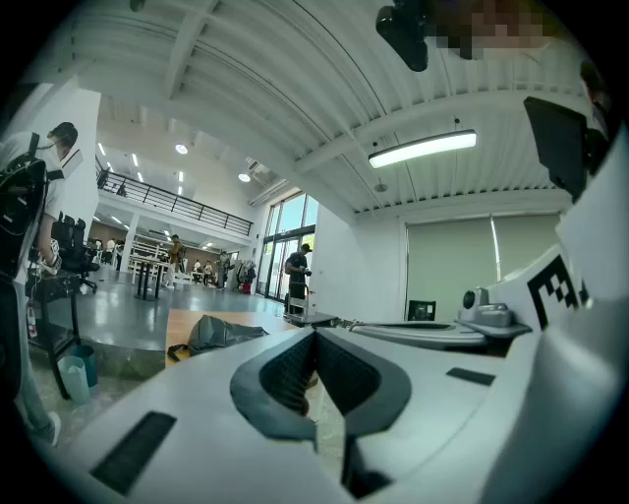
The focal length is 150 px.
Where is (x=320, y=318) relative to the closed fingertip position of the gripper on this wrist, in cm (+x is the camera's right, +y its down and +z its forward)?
(16.0, 132.1, 283.8)

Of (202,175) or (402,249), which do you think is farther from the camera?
(202,175)

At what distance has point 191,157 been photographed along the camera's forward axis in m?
4.61

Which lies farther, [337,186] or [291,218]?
[291,218]

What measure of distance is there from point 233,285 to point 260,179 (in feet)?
17.24

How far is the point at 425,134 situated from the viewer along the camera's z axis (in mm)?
1232

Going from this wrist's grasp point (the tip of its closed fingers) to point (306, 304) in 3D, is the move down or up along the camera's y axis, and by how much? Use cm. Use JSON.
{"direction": "down", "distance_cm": 90.2}

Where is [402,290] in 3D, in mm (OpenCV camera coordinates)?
(1736, 738, 2574)

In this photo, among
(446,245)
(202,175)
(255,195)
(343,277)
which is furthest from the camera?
(255,195)

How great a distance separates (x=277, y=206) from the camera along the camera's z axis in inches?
272.15

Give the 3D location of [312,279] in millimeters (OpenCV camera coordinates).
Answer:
(-23, 742, 4139)

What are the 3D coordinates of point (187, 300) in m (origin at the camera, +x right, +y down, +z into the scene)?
(-3.228, 1.232, 3.041)

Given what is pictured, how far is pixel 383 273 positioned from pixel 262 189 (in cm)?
687.8

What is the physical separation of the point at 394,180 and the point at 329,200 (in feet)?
4.06

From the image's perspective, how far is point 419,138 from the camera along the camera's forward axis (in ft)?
4.32

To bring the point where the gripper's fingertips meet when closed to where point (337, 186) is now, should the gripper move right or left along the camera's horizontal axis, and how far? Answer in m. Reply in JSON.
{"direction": "right", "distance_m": 0.452}

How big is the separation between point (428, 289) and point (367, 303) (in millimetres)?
1270

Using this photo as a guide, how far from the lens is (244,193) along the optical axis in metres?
6.92

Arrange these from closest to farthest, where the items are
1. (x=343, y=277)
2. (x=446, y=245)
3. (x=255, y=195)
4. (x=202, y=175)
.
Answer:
(x=446, y=245) < (x=343, y=277) < (x=202, y=175) < (x=255, y=195)

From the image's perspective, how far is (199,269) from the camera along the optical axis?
702.5cm

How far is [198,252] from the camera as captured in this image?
7140 mm

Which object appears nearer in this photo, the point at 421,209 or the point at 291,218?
the point at 421,209

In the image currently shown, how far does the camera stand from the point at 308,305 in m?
2.63

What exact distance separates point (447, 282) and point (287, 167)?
11.304 feet

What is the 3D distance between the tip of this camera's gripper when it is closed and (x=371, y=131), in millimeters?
1953

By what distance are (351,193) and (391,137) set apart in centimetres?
137.7

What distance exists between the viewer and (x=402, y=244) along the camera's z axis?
278.1cm
